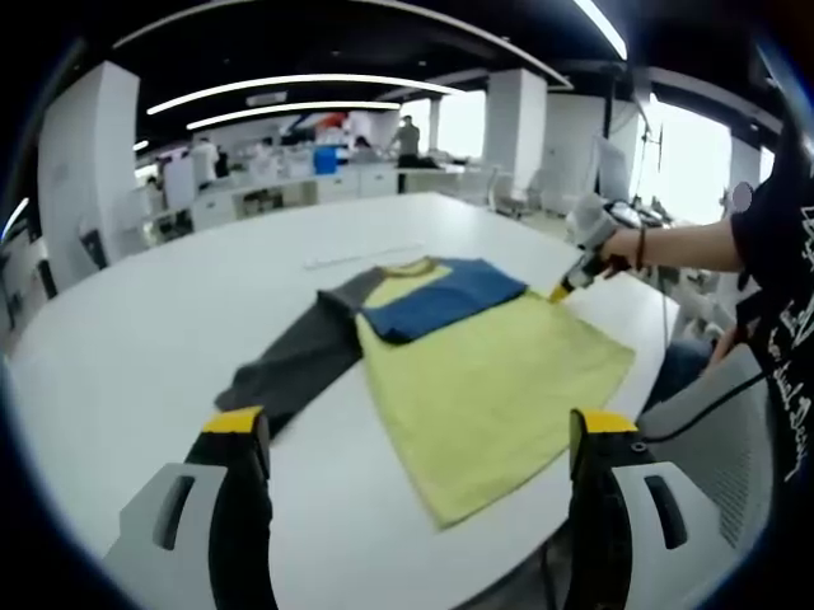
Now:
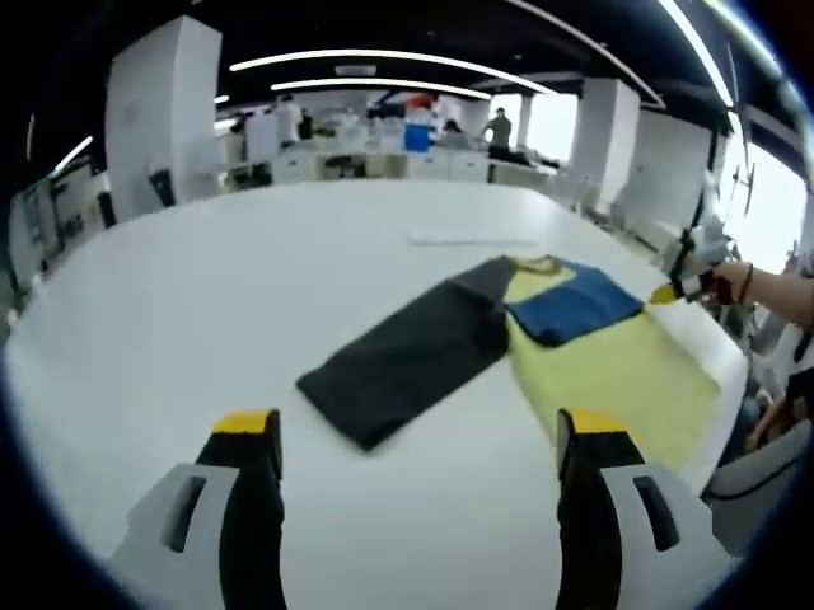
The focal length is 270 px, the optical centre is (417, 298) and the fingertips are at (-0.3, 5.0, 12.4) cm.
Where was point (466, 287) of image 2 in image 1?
[334, 301]
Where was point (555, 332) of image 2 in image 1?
[401, 330]
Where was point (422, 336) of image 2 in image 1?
[300, 346]
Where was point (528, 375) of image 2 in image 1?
[373, 373]
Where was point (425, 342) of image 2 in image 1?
[301, 351]
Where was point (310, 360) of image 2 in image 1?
[222, 382]
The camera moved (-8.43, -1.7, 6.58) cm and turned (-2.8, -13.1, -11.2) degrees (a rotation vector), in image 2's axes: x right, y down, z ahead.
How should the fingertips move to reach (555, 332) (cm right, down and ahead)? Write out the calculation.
Same point in image 1: (401, 330)
Lens distortion: too large to triangulate
Depth by eye ≈ 30.1 cm
Right of the camera ≈ 17.1 cm
Down from the camera ≈ 4.2 cm
From the fingertips = (right, down, depth) - fingertips = (17.1, 4.2, 30.1) - (-0.3, 5.0, 12.4) = (17.4, -0.8, 17.7) cm
Between the fingers? no
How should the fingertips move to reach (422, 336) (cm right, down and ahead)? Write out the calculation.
Same point in image 1: (300, 346)
Lens distortion: too large to triangulate
Depth by eye ≈ 28.6 cm
Right of the camera = (x - centre x) × depth / focal length = (422 - 417) × 28.6 / 270 = 0.5 cm
Down from the camera = (y - centre y) × depth / focal length = (336 - 298) × 28.6 / 270 = 4.0 cm
From the fingertips = (right, down, depth) - fingertips = (0.5, 4.0, 28.6) - (-0.3, 5.0, 12.4) = (0.8, -1.0, 16.2) cm
Between the fingers? no
